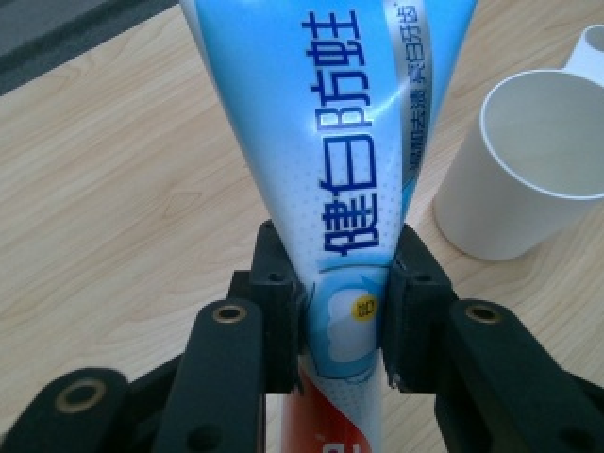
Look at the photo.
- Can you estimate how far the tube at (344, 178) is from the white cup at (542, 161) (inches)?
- 8.9 inches
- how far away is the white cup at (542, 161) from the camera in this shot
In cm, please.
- 25.4 centimeters
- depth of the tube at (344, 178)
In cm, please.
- 7.8 centimeters
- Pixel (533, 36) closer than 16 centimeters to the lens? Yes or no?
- no
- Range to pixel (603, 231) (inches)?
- 11.0 inches
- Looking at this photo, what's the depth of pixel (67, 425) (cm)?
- 5.1 centimeters
